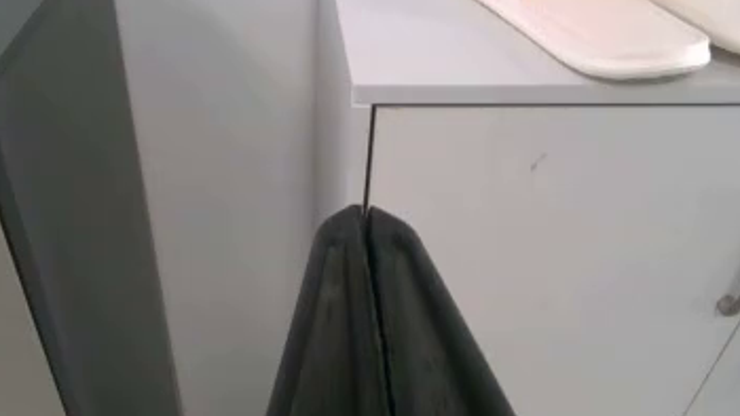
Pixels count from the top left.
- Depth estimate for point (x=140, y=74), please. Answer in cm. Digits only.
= 41.3
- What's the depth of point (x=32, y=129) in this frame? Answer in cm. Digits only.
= 24.9
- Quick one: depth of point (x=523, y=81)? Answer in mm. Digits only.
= 252
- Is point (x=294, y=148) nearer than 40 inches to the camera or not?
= Yes
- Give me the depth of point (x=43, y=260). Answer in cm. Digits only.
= 25.8
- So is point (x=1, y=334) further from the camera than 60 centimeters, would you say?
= No
